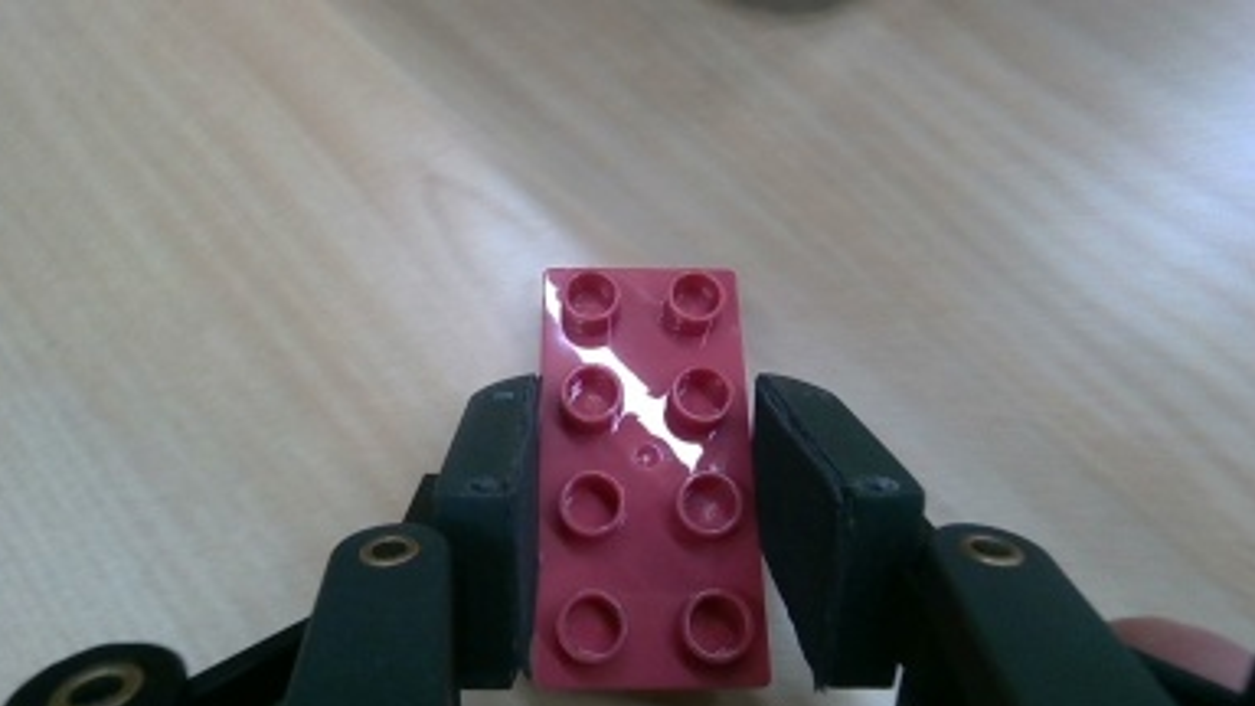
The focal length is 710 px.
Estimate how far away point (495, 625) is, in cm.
7.3
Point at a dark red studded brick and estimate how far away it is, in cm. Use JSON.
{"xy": [652, 475], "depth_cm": 9.4}
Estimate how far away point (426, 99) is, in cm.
14.5
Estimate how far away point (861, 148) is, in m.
0.142
